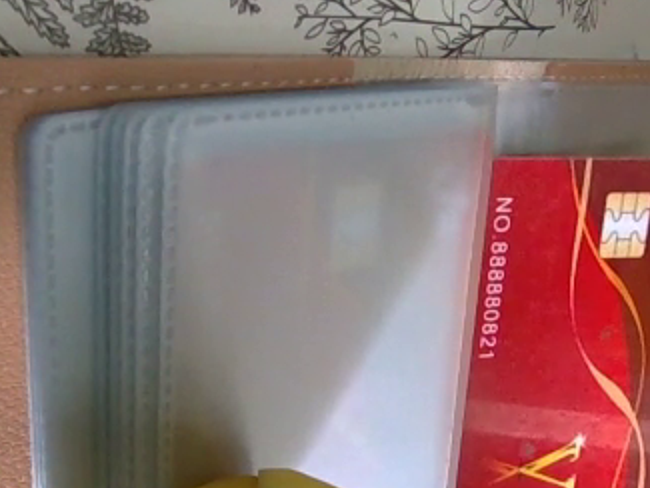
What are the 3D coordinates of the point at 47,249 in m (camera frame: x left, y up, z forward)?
(0.026, 0.000, 0.072)

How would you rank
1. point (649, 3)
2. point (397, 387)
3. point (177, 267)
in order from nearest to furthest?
point (177, 267) < point (397, 387) < point (649, 3)

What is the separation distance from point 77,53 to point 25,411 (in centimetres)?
3.7

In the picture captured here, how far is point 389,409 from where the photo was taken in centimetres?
10.8

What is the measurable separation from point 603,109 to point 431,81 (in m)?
0.04

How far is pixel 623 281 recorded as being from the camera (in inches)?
5.09

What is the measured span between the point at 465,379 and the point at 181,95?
0.210 ft

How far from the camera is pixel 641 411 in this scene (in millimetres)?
139

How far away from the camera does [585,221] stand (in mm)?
123

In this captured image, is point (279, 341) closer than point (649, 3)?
Yes

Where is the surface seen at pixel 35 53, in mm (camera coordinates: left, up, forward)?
(29, 19, 76)

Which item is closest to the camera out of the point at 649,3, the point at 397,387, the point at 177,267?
the point at 177,267

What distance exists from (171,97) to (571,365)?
0.08m

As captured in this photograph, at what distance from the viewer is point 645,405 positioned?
13.9cm

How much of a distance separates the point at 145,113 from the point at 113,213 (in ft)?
0.03

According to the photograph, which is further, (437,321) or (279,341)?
(437,321)

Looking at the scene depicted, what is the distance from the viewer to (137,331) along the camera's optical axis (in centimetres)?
7.7

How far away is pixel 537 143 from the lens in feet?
0.43

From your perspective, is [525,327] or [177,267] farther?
[525,327]

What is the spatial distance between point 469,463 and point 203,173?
2.88 inches

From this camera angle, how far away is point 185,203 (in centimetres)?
7.6

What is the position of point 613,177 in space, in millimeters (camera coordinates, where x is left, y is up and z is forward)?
(-43, 10, 123)

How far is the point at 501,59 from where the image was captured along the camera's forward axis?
0.13 m
